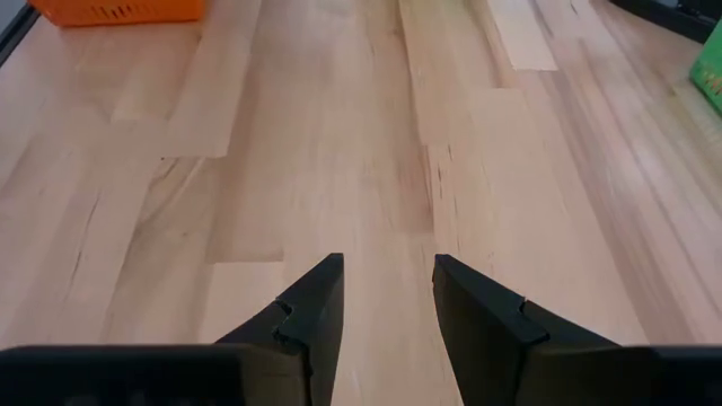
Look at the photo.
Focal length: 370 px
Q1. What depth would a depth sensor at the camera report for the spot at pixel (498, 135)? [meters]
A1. 0.279

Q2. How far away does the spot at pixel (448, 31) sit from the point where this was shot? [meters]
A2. 0.349

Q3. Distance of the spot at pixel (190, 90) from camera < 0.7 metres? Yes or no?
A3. yes

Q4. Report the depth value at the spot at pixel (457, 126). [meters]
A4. 0.282

